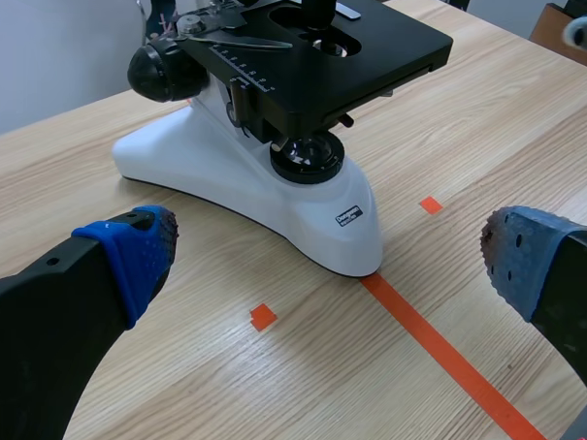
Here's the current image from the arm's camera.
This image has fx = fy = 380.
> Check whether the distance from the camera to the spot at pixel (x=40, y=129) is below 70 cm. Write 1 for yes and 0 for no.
1
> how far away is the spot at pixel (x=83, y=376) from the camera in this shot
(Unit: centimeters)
~8.1 cm
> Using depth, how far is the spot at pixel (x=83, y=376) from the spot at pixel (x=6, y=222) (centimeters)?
~38.8 cm
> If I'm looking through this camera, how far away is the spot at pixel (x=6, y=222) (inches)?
~15.1 in
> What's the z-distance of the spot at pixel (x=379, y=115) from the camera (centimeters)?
~50.0 cm
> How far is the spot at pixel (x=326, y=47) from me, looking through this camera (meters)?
~0.279 m
